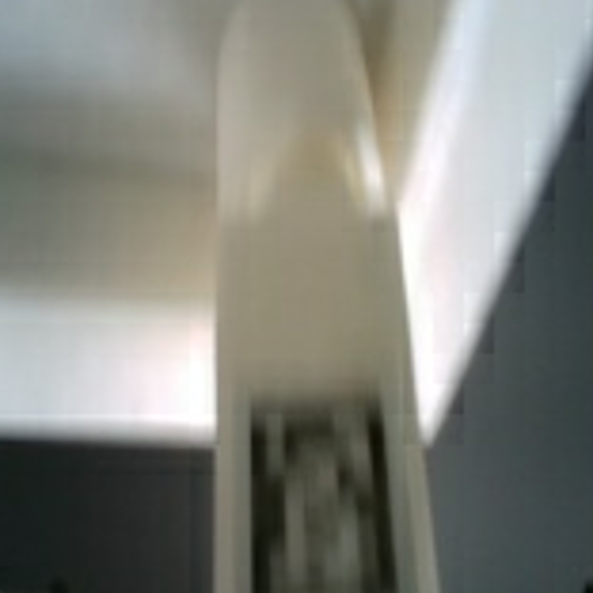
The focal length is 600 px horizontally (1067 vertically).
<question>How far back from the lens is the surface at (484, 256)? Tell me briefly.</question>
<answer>The surface at (484, 256) sits 0.129 m from the camera.</answer>
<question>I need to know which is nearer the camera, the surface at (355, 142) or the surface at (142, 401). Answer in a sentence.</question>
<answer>Of the surface at (142, 401) and the surface at (355, 142), the one nearer the lens is the surface at (355, 142).</answer>
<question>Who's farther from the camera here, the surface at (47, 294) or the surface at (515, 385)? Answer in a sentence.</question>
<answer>Between the surface at (47, 294) and the surface at (515, 385), the one lying at greater depth is the surface at (515, 385).</answer>
